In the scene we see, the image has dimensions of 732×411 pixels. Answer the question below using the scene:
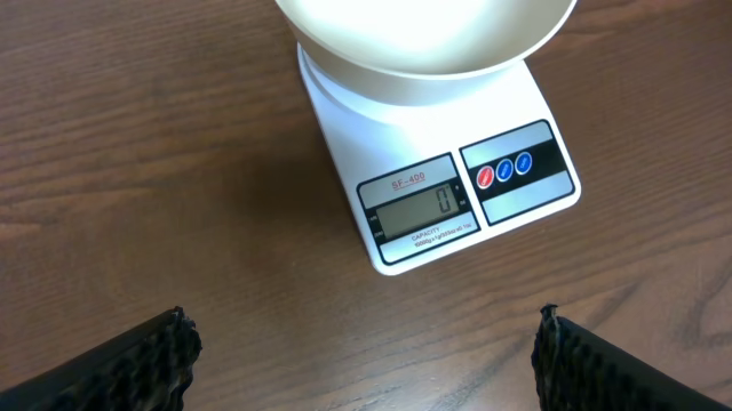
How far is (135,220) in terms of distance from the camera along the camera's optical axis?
0.246m

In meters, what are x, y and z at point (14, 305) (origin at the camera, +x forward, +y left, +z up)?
(0.230, 0.222, -0.062)

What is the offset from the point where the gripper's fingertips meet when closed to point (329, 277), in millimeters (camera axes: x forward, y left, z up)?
(148, 25, -14)

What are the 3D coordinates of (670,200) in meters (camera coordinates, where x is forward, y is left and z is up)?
(0.268, -0.220, 0.004)

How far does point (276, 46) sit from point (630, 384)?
289mm

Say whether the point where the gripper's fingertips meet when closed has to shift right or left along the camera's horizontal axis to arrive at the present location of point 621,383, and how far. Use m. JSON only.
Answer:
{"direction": "right", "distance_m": 0.048}

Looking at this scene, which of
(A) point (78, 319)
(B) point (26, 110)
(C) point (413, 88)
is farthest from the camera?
(B) point (26, 110)

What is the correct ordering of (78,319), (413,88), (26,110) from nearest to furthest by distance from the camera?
1. (413,88)
2. (78,319)
3. (26,110)

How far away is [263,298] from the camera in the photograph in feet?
0.783

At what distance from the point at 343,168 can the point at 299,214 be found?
45 mm

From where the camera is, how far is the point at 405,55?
0.246m

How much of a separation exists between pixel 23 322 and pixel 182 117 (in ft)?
0.533

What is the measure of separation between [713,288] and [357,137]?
266 mm

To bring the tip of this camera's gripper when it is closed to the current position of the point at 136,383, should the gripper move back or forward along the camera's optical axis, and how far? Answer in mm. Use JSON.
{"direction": "back", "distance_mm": 19}

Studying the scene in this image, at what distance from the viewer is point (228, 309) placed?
236 millimetres

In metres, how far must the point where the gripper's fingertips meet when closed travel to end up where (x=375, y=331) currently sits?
0.150

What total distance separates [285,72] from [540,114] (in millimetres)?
185

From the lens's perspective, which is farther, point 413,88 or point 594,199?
point 594,199

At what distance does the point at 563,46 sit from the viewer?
29.3cm

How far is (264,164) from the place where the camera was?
259 mm

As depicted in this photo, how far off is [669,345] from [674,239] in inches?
2.88

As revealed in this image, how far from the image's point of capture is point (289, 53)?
280 millimetres

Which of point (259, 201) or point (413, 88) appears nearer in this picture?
point (413, 88)

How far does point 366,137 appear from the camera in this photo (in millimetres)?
243

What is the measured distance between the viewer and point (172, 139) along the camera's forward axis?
260 millimetres

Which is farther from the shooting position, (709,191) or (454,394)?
(709,191)

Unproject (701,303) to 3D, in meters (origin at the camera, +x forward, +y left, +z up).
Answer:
(0.252, -0.227, -0.067)
